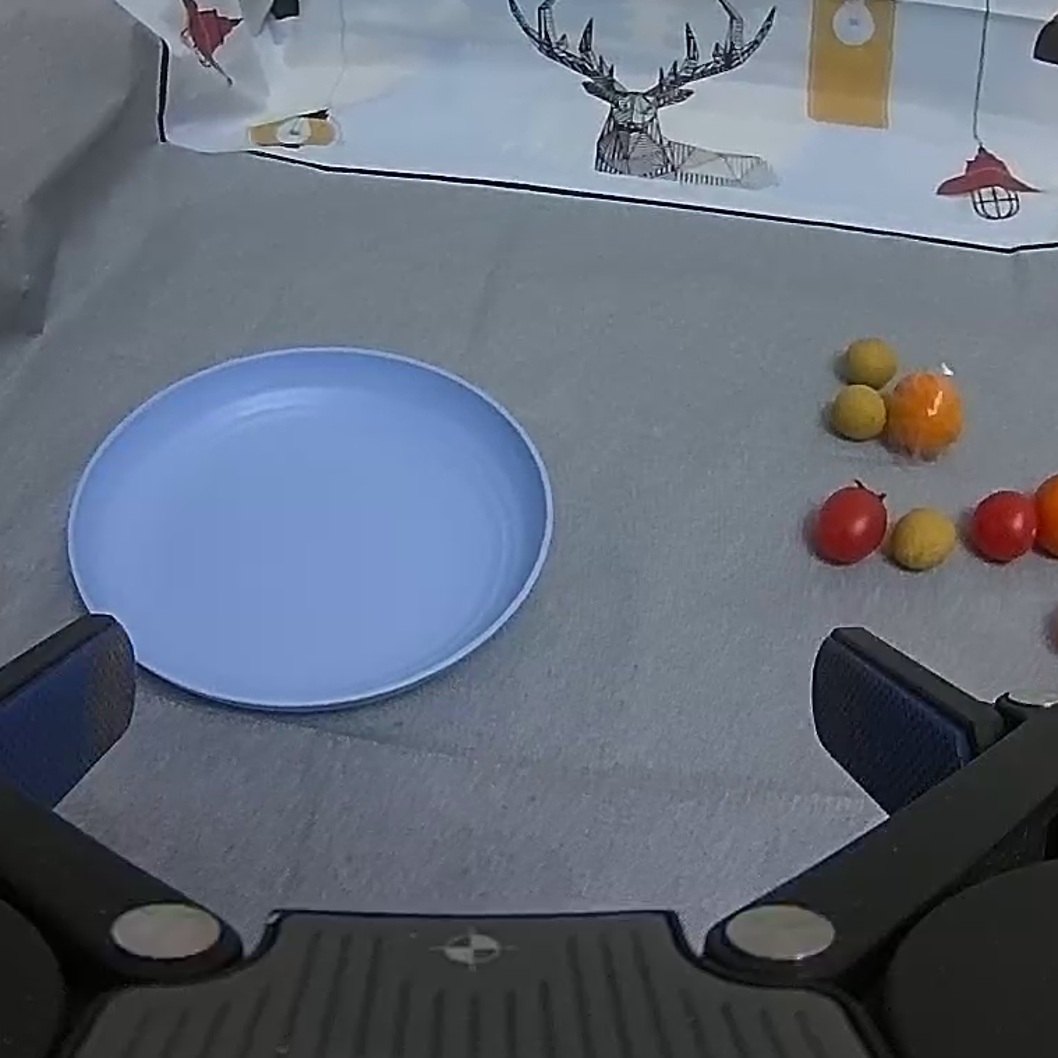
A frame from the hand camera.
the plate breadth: 19.6 centimetres.
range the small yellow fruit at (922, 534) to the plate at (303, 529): 26.0 centimetres.
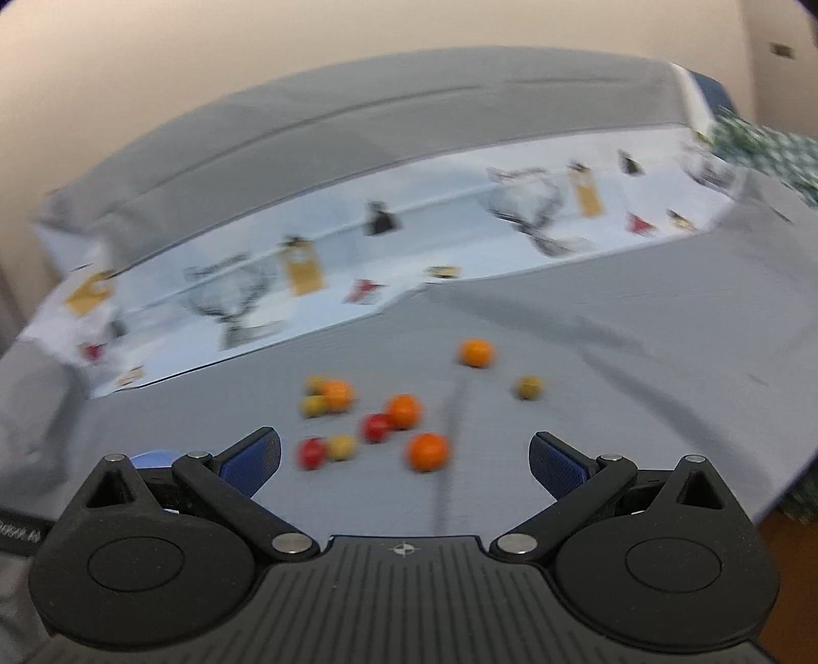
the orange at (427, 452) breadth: 4.1 centimetres.
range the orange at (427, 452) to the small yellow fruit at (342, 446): 9.2 centimetres.
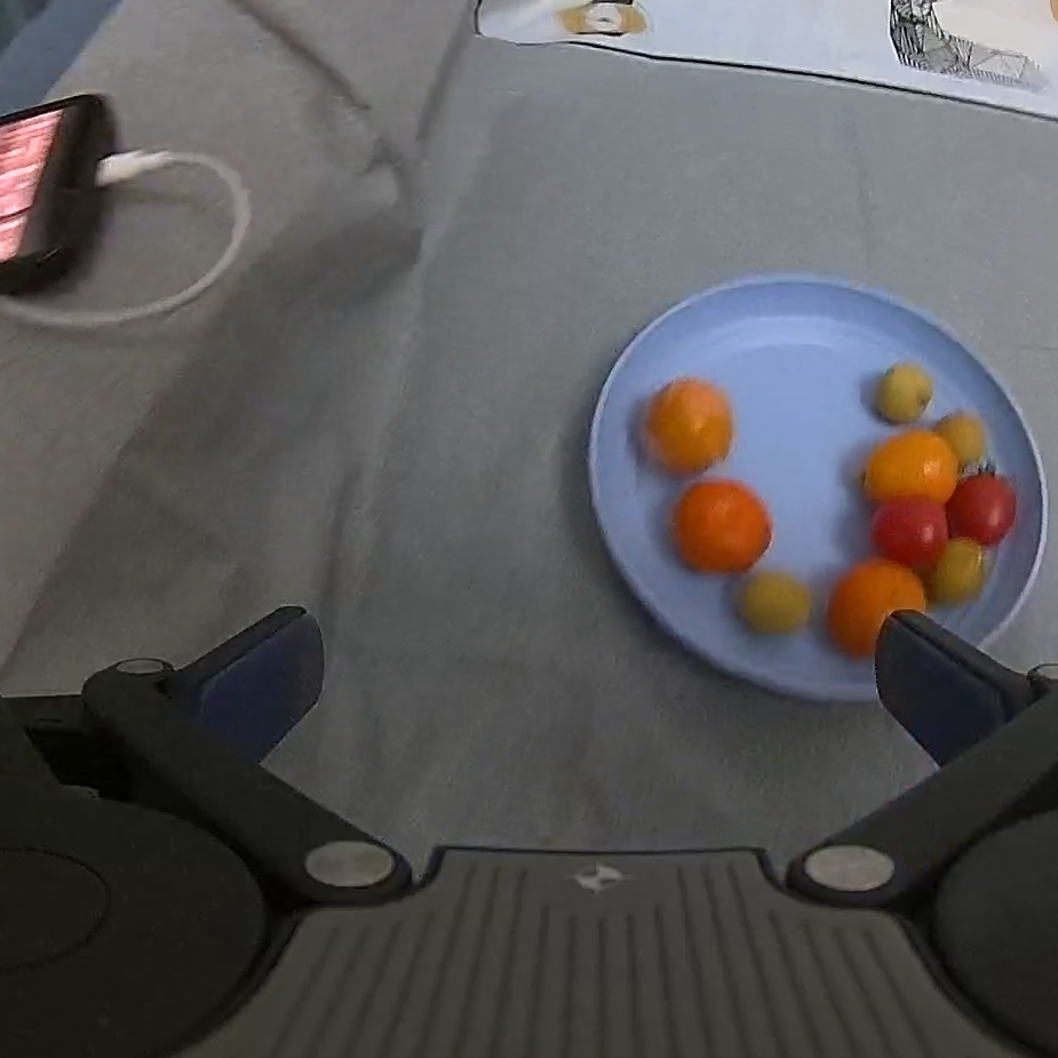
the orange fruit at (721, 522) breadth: 3.8 centimetres.
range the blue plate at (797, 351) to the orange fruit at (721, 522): 10.7 centimetres.
